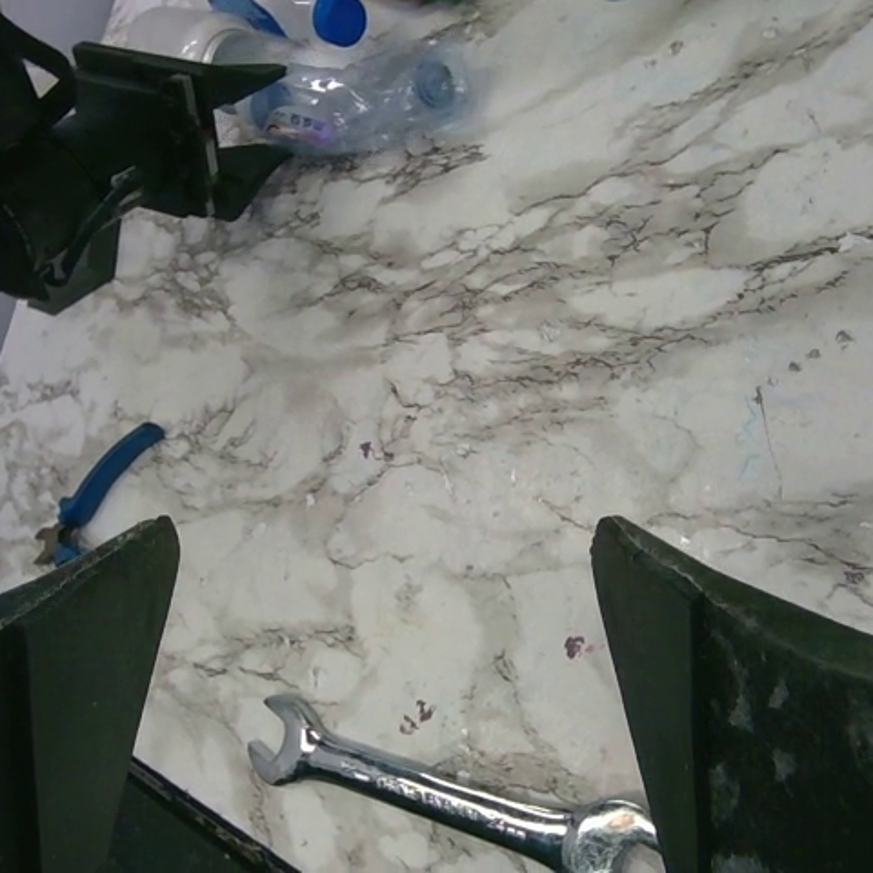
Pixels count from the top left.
**Is the sign of range_to(the marble at (672, 299)) minus range_to(the bottle at (357, 108)) positive or negative?
[A] negative
[B] positive**
A

**If the arm drove the camera straight at either of the bottle at (357, 108) or the marble at (672, 299) at the same speed, which would leave less time to stop before impact?
[A] the marble
[B] the bottle**
A

**From the viewpoint of someone facing the lens, which side is the bottle at (357, 108) on when compared to the marble at (672, 299), right or left?
[A] right
[B] left**
A

**Facing the camera, which way do I nudge the bottle at (357, 108) so it gets nearer the marble at (672, 299), my left or right?
[A] right
[B] left**
B

**For a loop over y counting down from height-1 in top-left-origin pixel coordinates, which is reached first, the bottle at (357, 108) or the marble at (672, 299)?
[A] the marble
[B] the bottle**
A

